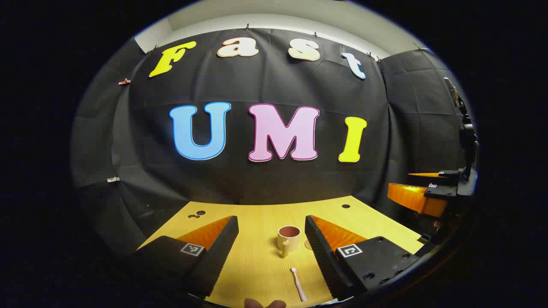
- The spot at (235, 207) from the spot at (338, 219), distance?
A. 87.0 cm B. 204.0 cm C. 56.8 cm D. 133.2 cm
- C.
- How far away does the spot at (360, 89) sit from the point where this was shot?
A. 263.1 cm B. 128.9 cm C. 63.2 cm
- C.
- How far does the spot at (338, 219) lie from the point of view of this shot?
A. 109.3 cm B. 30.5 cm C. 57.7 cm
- C.
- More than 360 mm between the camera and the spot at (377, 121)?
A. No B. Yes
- B.
